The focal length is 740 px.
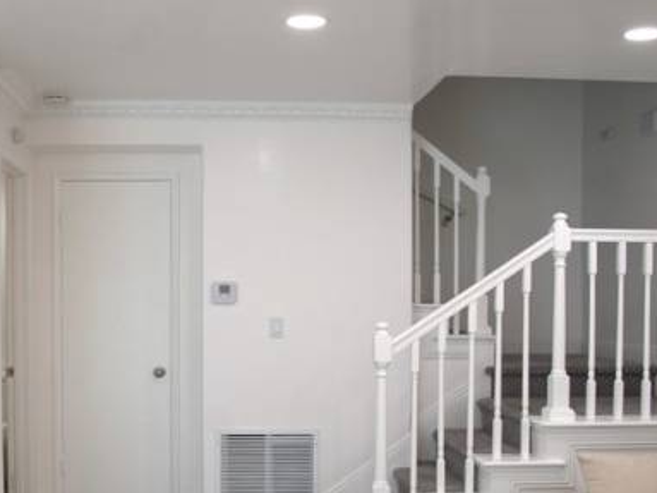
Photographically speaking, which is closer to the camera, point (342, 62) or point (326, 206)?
point (342, 62)

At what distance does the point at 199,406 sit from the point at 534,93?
3.23 m

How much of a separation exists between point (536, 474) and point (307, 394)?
4.06 ft

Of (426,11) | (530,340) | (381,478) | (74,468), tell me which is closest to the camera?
(426,11)

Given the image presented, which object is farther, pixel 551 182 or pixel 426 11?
pixel 551 182

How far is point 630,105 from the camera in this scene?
504cm

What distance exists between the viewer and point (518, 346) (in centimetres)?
533

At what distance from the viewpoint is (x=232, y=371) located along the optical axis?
4.02 m

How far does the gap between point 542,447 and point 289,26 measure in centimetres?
219

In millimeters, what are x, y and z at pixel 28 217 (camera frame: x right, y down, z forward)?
(-1678, -166, 4024)

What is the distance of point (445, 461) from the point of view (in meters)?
3.80

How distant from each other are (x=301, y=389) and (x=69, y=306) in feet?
4.62

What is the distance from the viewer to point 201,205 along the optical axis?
165 inches

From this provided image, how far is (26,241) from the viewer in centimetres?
404

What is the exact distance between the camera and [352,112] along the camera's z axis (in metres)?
4.17

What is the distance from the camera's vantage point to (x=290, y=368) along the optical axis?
4065 millimetres

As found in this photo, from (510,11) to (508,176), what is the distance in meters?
2.62

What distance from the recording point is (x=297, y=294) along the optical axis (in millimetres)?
4098

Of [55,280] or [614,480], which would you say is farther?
[55,280]

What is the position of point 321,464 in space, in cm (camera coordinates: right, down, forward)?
(-4, 120, 403)

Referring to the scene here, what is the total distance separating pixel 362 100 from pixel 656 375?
89.7 inches

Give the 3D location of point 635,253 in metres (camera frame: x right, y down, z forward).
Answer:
(1.91, 0.06, 5.00)

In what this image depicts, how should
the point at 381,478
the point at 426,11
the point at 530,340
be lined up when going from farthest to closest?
1. the point at 530,340
2. the point at 381,478
3. the point at 426,11
